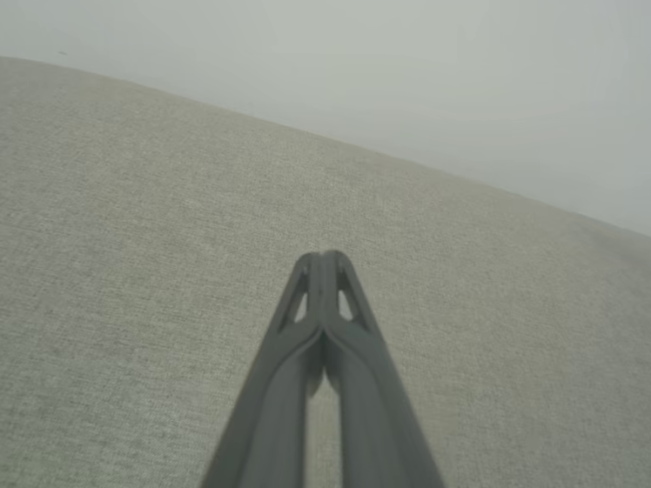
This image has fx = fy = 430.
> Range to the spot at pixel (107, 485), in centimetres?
Somewhere near 18.0 centimetres.
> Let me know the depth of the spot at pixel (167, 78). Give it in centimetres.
About 64.1 centimetres from the camera.
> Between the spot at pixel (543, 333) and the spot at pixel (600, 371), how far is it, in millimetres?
46 millimetres or so.
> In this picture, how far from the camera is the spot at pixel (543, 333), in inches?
12.2 inches.
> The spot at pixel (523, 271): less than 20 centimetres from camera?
no
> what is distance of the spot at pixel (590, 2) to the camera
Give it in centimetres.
It's about 53.0 centimetres away.
